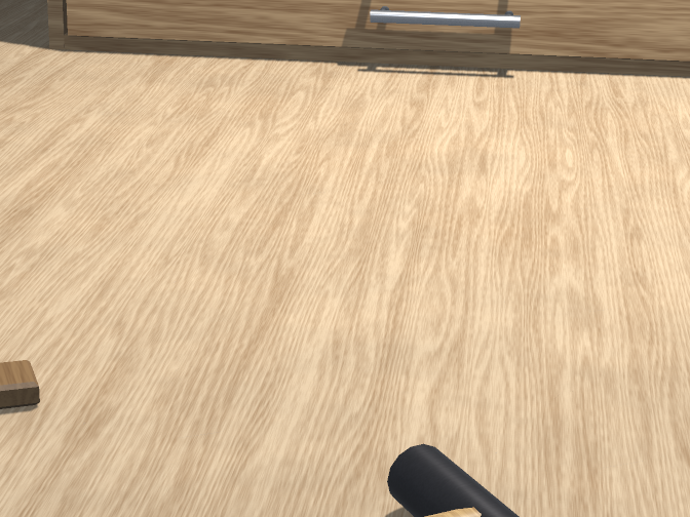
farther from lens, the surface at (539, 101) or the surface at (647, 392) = surface at (539, 101)
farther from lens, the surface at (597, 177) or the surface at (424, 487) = surface at (597, 177)
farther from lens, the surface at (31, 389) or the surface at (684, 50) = surface at (684, 50)
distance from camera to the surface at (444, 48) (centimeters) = 139.7
